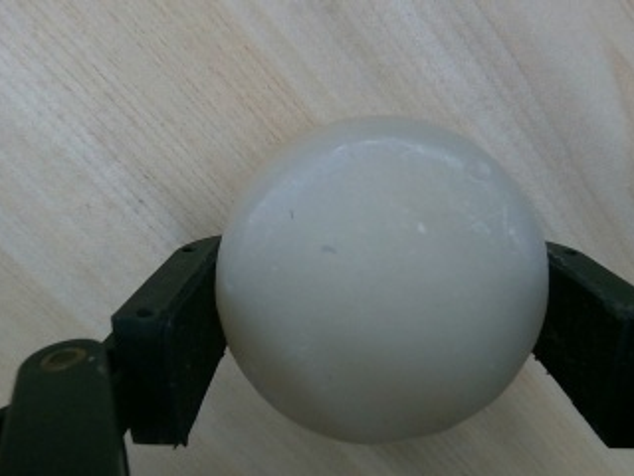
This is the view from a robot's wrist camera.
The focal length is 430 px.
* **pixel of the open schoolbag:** Open schoolbag not found
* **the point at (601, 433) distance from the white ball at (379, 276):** 2 inches
